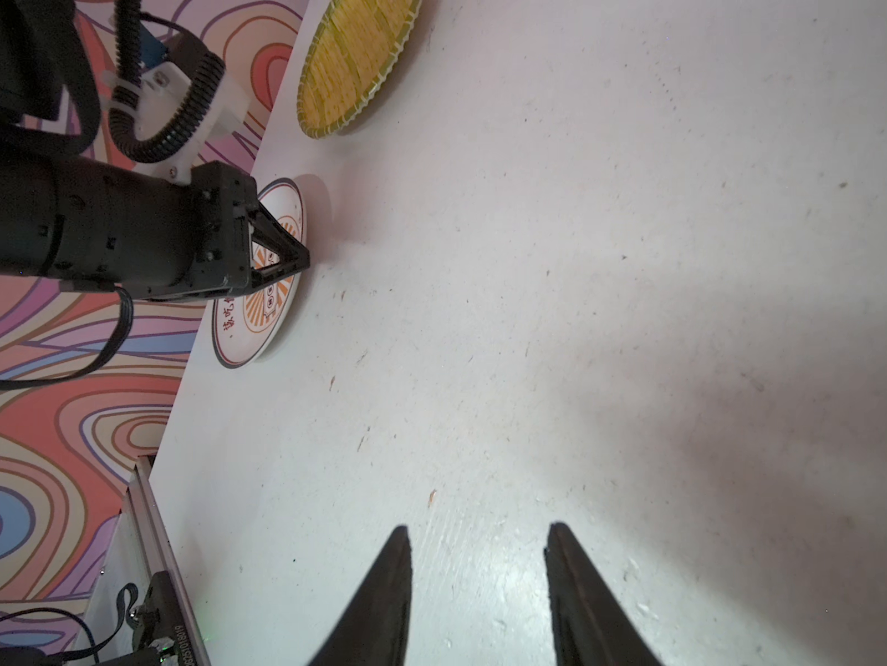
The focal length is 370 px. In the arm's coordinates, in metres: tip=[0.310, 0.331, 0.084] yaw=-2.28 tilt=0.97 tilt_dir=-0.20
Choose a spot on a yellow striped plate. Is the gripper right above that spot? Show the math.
Yellow striped plate: pixel (359, 62)
Spot straight below the gripper: (496, 548)
Offset right in the image ≈ -0.173 m
Offset up in the image ≈ 0.349 m
Image right, in the arm's axes = (cos(yaw), sin(yaw)) = (cos(-2.28), sin(-2.28)) = (-0.651, -0.759)
Image up, in the arm's axes = (-sin(yaw), cos(yaw)) = (0.759, -0.651)
Move = offset right * image right + offset up * image up = -0.173 * (-0.651, -0.759) + 0.349 * (0.759, -0.651) = (0.378, -0.096) m
Goal = tip + move = (0.310, 0.331) + (0.378, -0.096) = (0.688, 0.235) m
Distance to move = sqrt(0.378^2 + (-0.096)^2) = 0.390 m
Lined up (within 0.02 m)? 0.390 >= 0.02, so no
